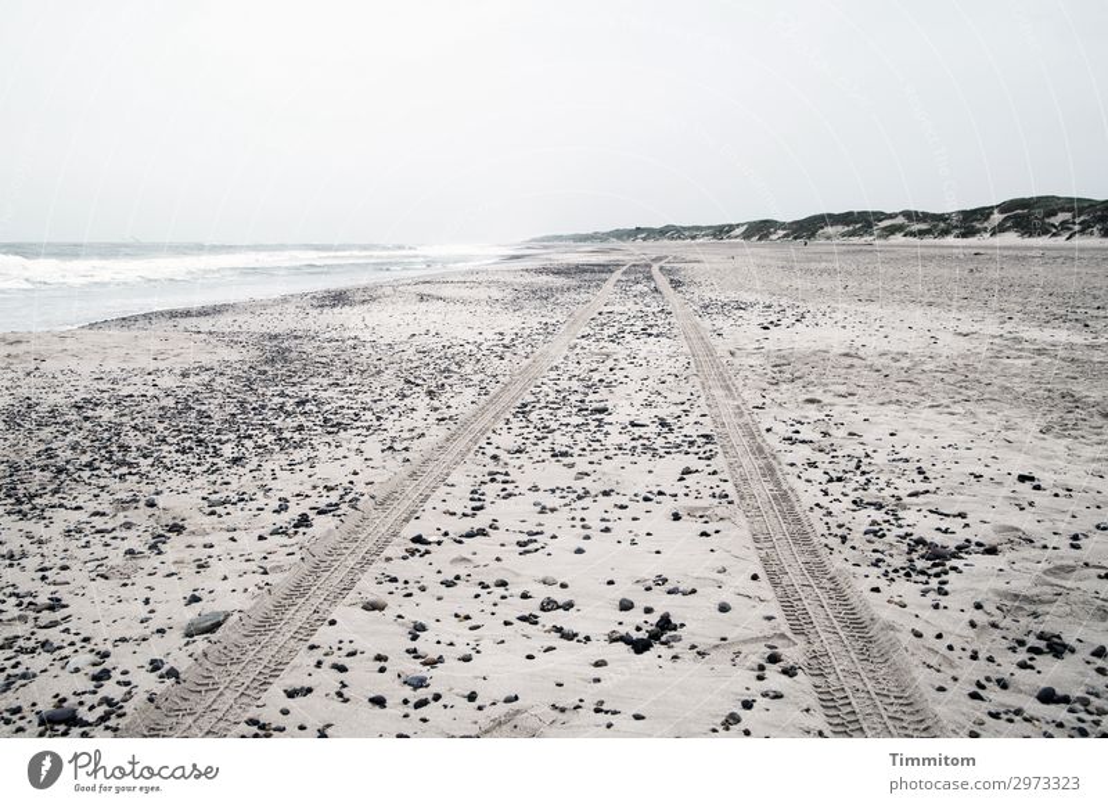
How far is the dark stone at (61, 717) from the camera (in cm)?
496.9
